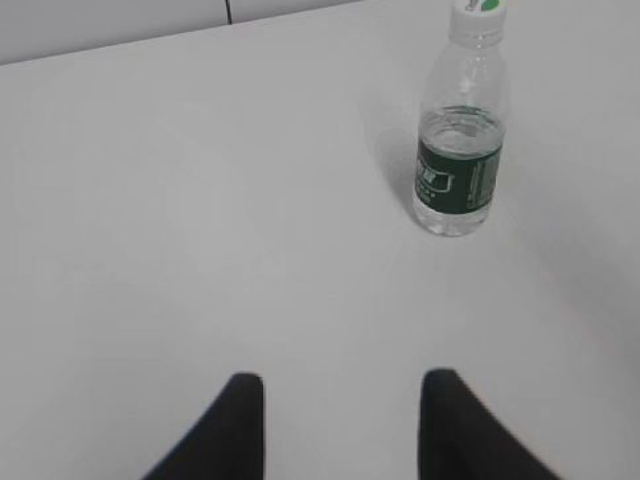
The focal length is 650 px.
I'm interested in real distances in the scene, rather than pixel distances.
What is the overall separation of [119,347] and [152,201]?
12.9 cm

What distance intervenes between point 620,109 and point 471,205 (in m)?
0.209

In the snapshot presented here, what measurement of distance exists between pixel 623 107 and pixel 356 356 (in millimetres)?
335

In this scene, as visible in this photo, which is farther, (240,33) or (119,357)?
(240,33)

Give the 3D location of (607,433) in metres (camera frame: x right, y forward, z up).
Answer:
(0.156, 0.353, -0.105)

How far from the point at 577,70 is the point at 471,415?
1.841 feet

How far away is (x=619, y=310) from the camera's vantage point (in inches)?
16.04

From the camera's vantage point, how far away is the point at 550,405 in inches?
14.38

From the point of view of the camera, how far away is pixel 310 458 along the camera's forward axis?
351 mm

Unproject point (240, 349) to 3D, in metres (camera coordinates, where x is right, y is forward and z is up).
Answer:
(-0.049, 0.399, -0.067)

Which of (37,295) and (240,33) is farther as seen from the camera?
(240,33)

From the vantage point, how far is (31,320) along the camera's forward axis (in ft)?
1.381

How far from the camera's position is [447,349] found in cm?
39.3

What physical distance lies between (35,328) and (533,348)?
0.310 m

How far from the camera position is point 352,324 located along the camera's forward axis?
40.9 centimetres

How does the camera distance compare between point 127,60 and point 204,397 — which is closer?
point 204,397

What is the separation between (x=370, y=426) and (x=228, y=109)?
321mm

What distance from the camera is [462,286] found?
1.394 ft

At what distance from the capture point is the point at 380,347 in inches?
15.60

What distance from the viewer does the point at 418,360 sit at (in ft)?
1.275

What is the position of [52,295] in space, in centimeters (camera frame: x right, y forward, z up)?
(-17.6, 43.4, -3.6)
